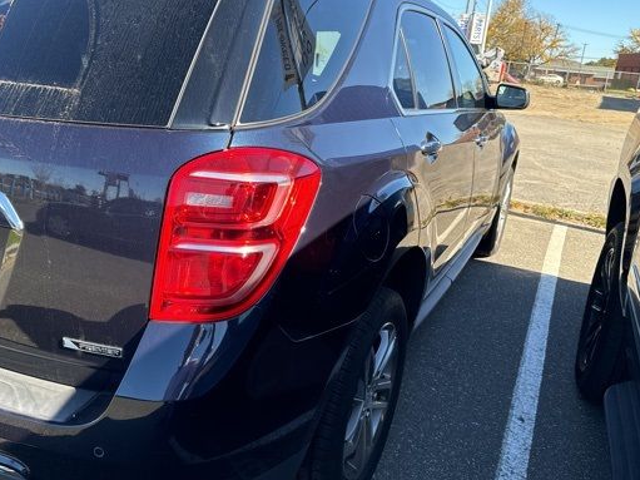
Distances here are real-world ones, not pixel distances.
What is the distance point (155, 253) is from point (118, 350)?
0.82 feet

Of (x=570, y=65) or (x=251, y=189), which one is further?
(x=570, y=65)

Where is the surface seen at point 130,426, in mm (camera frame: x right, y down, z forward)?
(-429, 423, 1363)

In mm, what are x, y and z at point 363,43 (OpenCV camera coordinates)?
(149, -671, 2035)

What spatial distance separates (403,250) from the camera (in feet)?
6.88

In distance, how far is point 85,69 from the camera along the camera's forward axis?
4.94 feet

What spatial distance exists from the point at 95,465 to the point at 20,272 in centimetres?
49

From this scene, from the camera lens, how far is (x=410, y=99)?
2.44m

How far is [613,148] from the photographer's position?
47.7 ft

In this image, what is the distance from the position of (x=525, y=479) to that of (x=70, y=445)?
184 cm

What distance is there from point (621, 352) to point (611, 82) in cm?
5314

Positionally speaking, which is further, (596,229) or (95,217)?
(596,229)

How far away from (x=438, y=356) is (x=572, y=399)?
0.69 metres

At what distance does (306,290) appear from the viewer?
155cm

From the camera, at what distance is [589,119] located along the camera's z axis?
915 inches

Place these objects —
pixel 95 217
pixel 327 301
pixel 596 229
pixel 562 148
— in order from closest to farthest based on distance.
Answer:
pixel 95 217
pixel 327 301
pixel 596 229
pixel 562 148

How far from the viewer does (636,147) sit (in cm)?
324

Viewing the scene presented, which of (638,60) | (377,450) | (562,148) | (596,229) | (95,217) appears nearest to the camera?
(95,217)

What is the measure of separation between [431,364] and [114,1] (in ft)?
8.03

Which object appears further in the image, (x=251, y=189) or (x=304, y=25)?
(x=304, y=25)

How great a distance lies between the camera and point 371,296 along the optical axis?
6.13ft

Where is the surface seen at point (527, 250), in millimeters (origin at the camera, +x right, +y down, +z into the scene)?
(1901, 89, 5571)

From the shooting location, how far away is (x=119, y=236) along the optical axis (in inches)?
54.2
